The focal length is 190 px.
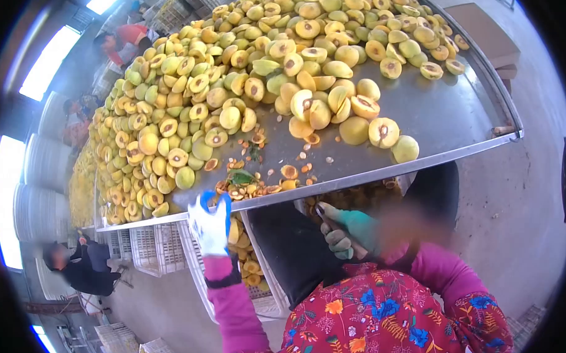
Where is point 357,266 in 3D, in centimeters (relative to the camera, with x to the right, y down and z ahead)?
(16.7, 20.2, 37.4)

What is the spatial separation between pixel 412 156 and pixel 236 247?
745 millimetres

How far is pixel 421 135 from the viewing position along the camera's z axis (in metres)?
0.368

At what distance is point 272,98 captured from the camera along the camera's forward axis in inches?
19.69

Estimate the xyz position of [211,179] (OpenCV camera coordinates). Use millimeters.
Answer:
(-218, 9, 555)

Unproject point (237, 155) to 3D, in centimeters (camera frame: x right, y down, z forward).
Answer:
(-13.1, -6.0, 53.5)

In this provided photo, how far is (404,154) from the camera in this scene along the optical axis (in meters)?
0.346

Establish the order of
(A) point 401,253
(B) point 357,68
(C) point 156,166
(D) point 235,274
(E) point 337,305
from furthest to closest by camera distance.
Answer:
(C) point 156,166, (B) point 357,68, (D) point 235,274, (A) point 401,253, (E) point 337,305

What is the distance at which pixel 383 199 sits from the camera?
1.805ft

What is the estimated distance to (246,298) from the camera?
31.1 cm

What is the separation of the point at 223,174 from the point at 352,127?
0.373 m

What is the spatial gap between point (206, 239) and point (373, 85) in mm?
507

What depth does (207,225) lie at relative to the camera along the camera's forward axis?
1.015ft

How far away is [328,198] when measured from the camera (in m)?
0.631

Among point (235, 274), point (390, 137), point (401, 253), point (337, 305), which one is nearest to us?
point (337, 305)

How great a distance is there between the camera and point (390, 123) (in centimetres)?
36.9

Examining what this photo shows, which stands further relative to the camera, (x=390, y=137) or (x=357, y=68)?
(x=357, y=68)

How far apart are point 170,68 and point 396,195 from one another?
86.8 centimetres

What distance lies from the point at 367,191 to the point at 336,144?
250mm

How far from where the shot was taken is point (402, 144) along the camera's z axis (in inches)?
13.76

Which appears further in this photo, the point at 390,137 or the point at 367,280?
the point at 390,137

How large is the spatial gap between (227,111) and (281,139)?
0.169 meters

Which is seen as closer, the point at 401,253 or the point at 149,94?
the point at 401,253
